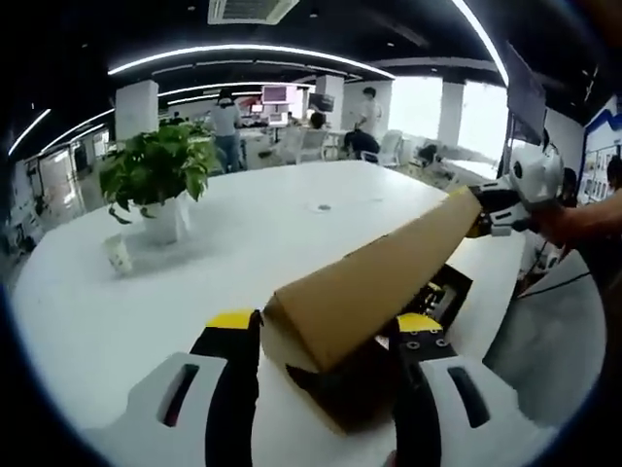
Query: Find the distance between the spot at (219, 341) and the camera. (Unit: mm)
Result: 73 millimetres.
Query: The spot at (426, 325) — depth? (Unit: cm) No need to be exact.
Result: 9 centimetres.
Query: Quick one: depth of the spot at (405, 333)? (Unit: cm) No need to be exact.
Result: 8 centimetres.
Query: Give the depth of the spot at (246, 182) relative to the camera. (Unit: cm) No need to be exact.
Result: 88 centimetres.
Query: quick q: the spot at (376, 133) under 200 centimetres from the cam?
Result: Nope.
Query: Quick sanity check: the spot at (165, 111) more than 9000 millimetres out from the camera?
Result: Nope.
